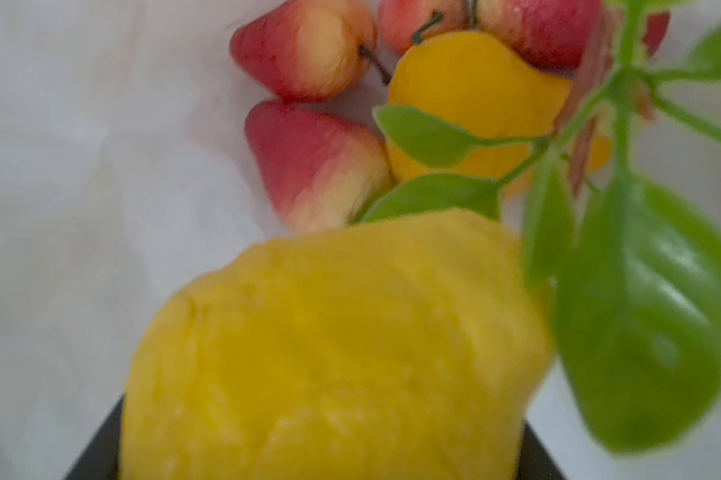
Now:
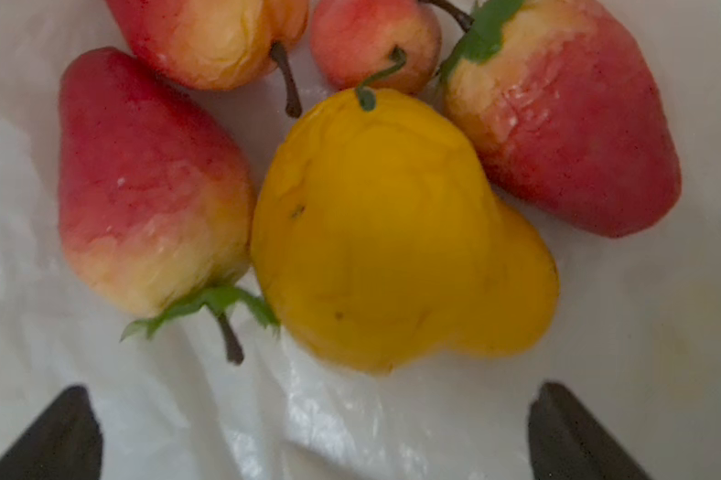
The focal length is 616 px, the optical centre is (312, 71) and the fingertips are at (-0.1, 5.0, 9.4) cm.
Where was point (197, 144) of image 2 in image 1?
[335, 122]
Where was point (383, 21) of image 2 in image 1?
[419, 0]
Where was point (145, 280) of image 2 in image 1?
[333, 204]
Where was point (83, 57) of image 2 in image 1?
[250, 112]
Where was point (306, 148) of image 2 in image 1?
[396, 85]
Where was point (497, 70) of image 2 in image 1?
out of view
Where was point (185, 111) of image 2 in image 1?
[320, 114]
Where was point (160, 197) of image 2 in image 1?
[324, 151]
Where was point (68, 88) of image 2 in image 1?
[249, 130]
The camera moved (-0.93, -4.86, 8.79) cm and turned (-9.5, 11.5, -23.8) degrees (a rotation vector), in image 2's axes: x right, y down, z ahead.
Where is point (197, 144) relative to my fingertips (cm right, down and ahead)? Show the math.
Same point in image 1: (335, 122)
Lens distortion: small
With the camera's turn undone = (335, 122) rotated by (9.5, -11.5, 23.8) degrees = (212, 1)
Parallax in y = 1 - 144 = -143 px
Pixels from centre = 1 - 71 = -70 px
Depth = (focal length * move down - pixels from centre * move ahead) / parallax = (616 * (-4.86) - (-70) * 8.79) / (-143) = (-2993.76 - (-615.3)) / (-143) = -2378.46 / (-143) = 16.6 cm
Right of the camera ≈ -3.1 cm
Down from the camera ≈ 1.8 cm
Offset = (right, down, depth) - fingertips = (-3.1, 1.8, 16.6) - (-0.1, 5.0, 9.4) = (-3.0, -3.2, 7.2) cm
Is that point where the fingertips would close? no
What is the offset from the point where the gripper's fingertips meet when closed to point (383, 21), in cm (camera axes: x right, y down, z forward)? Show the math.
Same point in image 1: (419, 0)
Lens distortion: small
With the camera's turn undone = (419, 0) rotated by (9.5, -11.5, 23.8) degrees = (340, -76)
Parallax in y = -76 - 21 = -97 px
Pixels from centre = -76 - 71 = -147 px
Depth = (focal length * move down - pixels from centre * move ahead) / parallax = (616 * (-4.86) - (-147) * 8.79) / (-97) = (-2993.76 - (-1292.13)) / (-97) = -1701.63 / (-97) = 17.5 cm
Right of the camera = (x - centre x) * depth / focal length = (383 - 312) * 17.5 / 616 = 2.0 cm
Down from the camera = (y - centre y) * depth / focal length = (21 - 71) * 17.5 / 616 = -1.4 cm
Offset = (right, down, depth) - fingertips = (2.0, -1.4, 17.5) - (-0.1, 5.0, 9.4) = (2.1, -6.4, 8.1) cm
Is that point where the fingertips would close? no
